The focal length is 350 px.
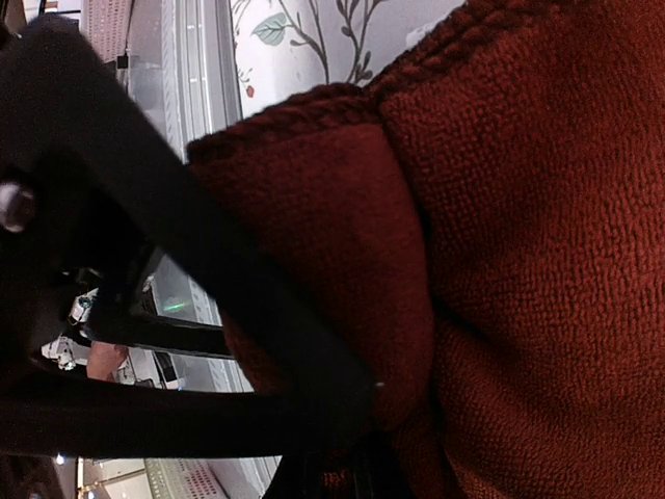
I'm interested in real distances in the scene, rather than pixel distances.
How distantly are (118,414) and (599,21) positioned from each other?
0.341 ft

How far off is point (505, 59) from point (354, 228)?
42 mm

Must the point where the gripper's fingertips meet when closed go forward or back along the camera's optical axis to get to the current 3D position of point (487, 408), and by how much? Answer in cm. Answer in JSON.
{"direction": "back", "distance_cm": 2.3}

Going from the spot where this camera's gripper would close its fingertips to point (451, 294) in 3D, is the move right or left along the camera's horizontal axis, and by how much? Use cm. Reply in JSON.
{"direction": "right", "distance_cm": 2.5}

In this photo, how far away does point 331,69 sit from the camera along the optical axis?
10.8 centimetres

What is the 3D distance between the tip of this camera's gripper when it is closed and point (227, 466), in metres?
0.44

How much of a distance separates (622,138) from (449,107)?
0.111ft

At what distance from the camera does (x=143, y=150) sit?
4.0 centimetres

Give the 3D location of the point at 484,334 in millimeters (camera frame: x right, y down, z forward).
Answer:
(34, 20, 74)

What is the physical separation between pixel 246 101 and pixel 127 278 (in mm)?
103

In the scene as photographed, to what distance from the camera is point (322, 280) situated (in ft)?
0.19

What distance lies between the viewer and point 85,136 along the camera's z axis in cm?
3.5

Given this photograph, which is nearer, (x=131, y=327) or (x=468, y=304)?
(x=468, y=304)

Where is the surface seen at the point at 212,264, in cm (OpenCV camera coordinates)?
(-1.7, 0.2, 4.7)

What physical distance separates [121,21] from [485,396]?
82.6cm

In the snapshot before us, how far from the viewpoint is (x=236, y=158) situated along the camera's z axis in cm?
5.6

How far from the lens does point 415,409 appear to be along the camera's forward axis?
0.252 ft

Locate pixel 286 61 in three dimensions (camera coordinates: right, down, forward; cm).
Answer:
(-1.9, -7.5, 12.8)

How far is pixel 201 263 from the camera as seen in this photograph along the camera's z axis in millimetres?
46

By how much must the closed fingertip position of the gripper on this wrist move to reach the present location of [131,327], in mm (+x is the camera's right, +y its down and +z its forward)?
(-68, -26, 8)

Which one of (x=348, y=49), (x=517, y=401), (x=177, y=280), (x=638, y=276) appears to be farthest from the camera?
(x=177, y=280)

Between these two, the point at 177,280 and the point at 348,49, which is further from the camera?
the point at 177,280

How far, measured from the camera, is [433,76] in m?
0.06

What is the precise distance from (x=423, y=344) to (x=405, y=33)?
7.9 centimetres

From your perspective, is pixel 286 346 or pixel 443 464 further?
pixel 443 464

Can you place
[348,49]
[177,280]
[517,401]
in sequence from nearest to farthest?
[517,401]
[348,49]
[177,280]

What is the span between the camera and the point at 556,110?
53 mm
